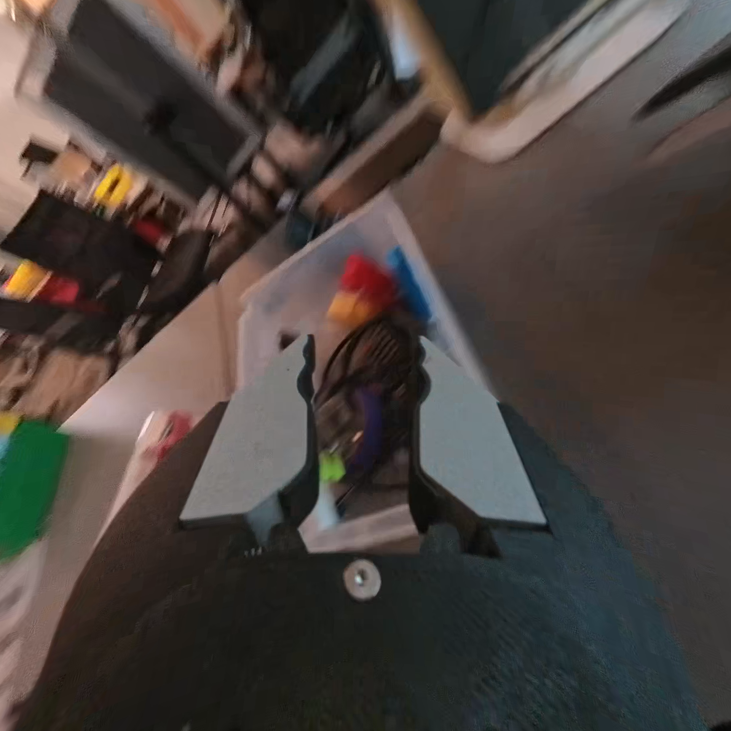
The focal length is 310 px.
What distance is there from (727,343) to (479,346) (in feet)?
0.541

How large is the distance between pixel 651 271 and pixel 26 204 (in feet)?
23.343

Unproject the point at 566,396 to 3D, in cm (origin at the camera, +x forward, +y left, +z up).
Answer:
(24.8, -16.2, -2.5)

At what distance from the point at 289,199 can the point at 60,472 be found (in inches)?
86.12

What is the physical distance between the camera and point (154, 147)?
59.5 cm

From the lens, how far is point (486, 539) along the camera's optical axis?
61 mm

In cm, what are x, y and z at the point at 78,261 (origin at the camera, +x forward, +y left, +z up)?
(158.4, 148.2, 53.8)

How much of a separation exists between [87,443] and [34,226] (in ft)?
4.872

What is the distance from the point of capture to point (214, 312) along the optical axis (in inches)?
24.65

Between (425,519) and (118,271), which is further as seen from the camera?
(118,271)

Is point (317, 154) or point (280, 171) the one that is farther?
point (317, 154)

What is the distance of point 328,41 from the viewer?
137.8 centimetres

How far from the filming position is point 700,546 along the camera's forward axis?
7.16 inches

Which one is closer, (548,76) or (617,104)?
(548,76)

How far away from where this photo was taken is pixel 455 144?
44.3cm

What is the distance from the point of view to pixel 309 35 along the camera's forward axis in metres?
1.322

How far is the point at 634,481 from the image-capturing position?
20.8 cm

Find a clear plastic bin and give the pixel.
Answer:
(447, 316)
